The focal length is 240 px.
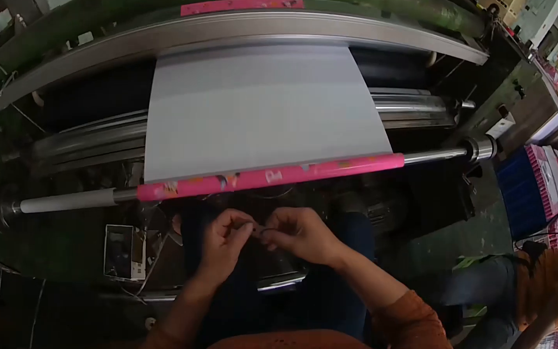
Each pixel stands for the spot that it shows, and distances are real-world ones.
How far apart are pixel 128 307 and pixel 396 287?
113.9cm

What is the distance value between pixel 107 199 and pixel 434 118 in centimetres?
73.6

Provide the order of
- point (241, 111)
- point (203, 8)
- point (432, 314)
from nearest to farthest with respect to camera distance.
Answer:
1. point (432, 314)
2. point (241, 111)
3. point (203, 8)

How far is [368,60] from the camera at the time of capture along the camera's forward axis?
0.521 m

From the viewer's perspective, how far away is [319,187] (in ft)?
3.379

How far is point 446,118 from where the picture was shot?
0.518 meters

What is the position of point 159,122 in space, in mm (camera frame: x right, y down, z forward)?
(-220, -96, 394)

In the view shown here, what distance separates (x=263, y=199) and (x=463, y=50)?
93.0 centimetres

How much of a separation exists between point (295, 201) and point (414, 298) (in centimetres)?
76.5

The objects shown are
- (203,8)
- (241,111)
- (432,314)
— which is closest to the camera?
(432,314)

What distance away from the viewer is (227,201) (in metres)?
1.013

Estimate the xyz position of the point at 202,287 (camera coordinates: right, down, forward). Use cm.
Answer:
(-10.8, 16.2, 30.1)

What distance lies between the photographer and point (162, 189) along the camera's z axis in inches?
13.31

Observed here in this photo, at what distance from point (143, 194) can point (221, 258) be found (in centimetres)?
16.0

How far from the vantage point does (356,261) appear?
0.305 meters

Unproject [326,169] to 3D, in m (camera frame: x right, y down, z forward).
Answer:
(0.076, -0.007, 0.376)

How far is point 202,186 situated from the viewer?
34.6cm

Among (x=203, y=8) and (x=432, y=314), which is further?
(x=203, y=8)

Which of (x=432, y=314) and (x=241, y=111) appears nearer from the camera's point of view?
(x=432, y=314)

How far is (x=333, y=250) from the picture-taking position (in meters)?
0.312

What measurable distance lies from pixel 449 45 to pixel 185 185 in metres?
0.647

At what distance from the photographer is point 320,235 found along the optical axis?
321 mm
